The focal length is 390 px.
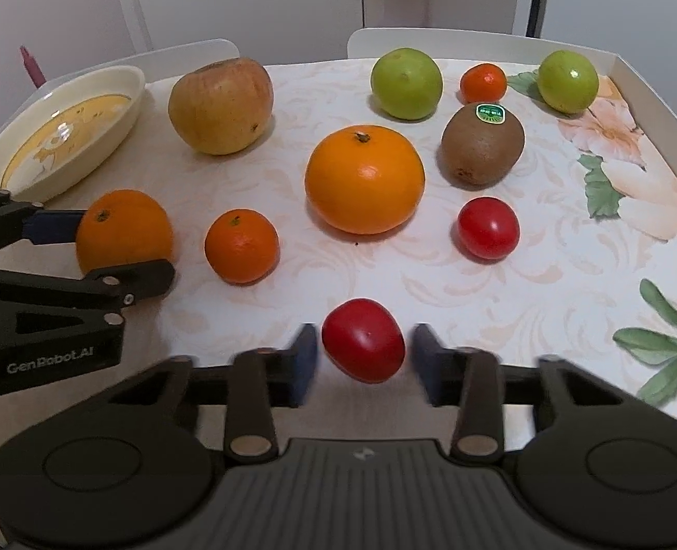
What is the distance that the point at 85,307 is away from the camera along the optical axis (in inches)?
5.02

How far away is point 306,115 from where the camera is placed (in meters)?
0.279

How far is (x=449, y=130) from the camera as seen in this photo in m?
0.215

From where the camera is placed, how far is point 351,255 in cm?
20.2

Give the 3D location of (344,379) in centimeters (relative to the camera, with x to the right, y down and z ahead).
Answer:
(0.2, 4.6, 16.5)

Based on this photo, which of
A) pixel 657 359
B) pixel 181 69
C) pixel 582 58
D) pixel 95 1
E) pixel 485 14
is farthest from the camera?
pixel 95 1

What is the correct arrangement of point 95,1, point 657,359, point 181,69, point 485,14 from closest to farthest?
point 657,359
point 181,69
point 485,14
point 95,1

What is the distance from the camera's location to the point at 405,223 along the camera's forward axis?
21.1 centimetres

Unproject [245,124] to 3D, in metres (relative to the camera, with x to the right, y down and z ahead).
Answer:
(-0.062, -0.097, 0.233)

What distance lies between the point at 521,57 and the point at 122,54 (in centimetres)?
131.0

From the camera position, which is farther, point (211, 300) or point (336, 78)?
point (336, 78)

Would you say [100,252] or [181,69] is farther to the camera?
[181,69]

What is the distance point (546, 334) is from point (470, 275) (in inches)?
1.93

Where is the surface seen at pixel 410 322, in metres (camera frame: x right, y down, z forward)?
(0.033, 0.022, 0.178)

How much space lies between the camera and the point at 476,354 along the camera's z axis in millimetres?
95

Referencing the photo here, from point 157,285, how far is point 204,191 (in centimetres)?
8.6

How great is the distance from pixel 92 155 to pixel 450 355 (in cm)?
28.6

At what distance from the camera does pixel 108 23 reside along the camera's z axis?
0.905m

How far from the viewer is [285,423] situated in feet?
0.513

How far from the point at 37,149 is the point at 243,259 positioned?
0.317m

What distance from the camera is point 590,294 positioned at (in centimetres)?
17.4

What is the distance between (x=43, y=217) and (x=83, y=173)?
110 millimetres
